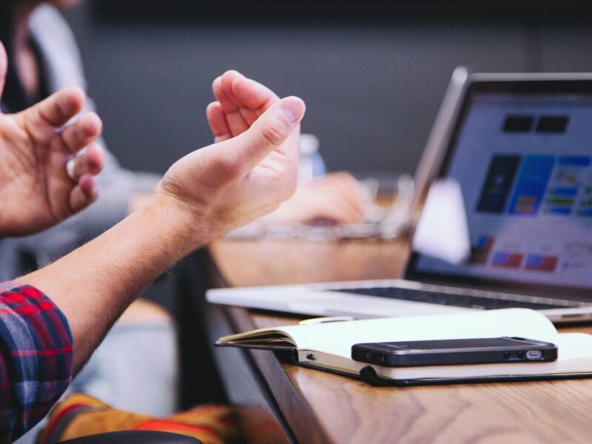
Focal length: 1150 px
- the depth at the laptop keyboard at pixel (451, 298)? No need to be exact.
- 93 centimetres
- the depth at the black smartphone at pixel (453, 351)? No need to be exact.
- 65 centimetres
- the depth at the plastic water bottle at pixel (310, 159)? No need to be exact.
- 184 centimetres
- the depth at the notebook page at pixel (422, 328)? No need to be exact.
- 70 centimetres
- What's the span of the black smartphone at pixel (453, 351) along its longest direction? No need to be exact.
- 12 centimetres
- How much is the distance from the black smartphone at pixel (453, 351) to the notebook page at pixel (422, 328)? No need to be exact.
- 5 centimetres
